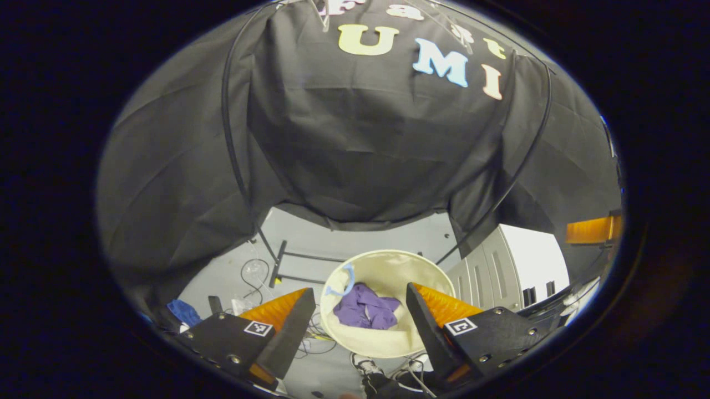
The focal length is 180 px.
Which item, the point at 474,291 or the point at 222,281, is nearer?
the point at 474,291

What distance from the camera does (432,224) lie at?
1377 mm

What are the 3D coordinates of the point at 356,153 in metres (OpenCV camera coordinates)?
(0.018, -0.321, 0.984)

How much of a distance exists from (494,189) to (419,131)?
2.747 ft

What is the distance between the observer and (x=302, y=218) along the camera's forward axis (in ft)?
4.139

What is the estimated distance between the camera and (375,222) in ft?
4.444

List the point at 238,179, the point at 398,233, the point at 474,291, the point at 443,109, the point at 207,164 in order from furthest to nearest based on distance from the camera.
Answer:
the point at 398,233
the point at 443,109
the point at 207,164
the point at 474,291
the point at 238,179

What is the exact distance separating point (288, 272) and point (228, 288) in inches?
18.05

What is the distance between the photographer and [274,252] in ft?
3.422

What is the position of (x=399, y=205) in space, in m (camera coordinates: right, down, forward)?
(0.332, 0.030, 1.265)

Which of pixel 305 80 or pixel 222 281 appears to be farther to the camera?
pixel 222 281

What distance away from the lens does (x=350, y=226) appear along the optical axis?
1.284 meters

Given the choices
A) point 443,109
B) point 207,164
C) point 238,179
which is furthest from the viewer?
point 443,109

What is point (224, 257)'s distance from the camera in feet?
3.058

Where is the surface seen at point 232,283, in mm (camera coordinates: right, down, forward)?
(-776, 591, 821)

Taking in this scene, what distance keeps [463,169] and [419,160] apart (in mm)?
368

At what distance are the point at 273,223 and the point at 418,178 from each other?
1.091 metres

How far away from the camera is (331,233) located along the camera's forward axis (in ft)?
4.013

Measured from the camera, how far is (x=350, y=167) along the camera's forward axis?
1049 mm

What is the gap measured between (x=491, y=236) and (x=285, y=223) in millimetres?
1283

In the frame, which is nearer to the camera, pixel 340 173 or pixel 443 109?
pixel 443 109

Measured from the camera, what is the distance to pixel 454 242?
4.115 feet

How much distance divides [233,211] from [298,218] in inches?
19.35
